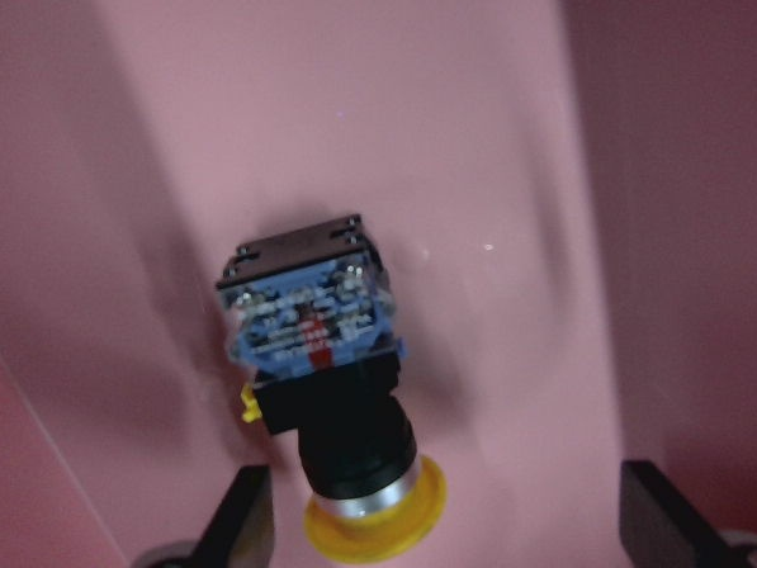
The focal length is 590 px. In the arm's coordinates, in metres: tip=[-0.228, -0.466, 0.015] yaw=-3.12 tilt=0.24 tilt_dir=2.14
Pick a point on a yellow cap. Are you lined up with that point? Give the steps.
Yellow cap: at (383, 535)
Where the gripper would land: (441, 478)
Gap right in the picture ≈ -0.018 m
Gap up in the picture ≈ -0.001 m
Picture right, in the arm's axes = (cos(yaw), sin(yaw)) = (cos(-3.12), sin(-3.12)) = (-1.000, -0.022)
Picture up, in the arm's axes = (-sin(yaw), cos(yaw)) = (0.022, -1.000)
Move = gap right × picture right + gap up × picture up = -0.018 × (-1.000, -0.022) + (-0.001) × (0.022, -1.000) = (0.018, 0.001) m
Target = tip + move = (-0.228, -0.466) + (0.018, 0.001) = (-0.210, -0.465) m
Distance to move = √(0.018² + 0.001²) = 0.018 m
Lined up (within 0.02 m)? 0.018 < 0.02, so yes
